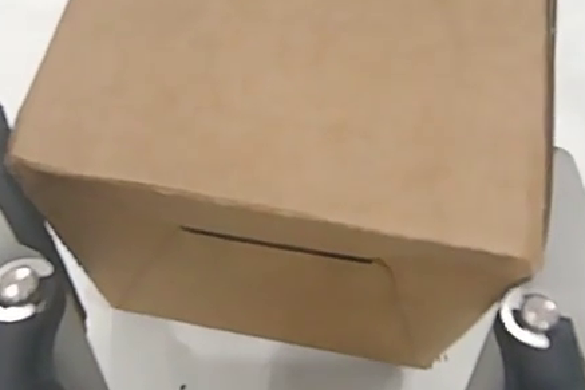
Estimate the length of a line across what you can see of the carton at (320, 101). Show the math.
Real size: about 7.6 cm
Opposite edges: (46, 52), (552, 143)
Size in the image = sqrt((552 - 46)^2 + (143 - 52)^2) = 514 px
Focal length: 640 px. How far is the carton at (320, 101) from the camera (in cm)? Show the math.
Distance = focal length * real size / size in the image = 640 * 7.6 / 514 = 9.5 cm
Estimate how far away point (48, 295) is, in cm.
8.4
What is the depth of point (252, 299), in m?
0.123
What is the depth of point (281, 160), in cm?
8.8
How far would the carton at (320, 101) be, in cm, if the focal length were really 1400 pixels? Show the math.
Distance = focal length * real size / size in the image = 1400 * 7.6 / 514 = 20.7 cm
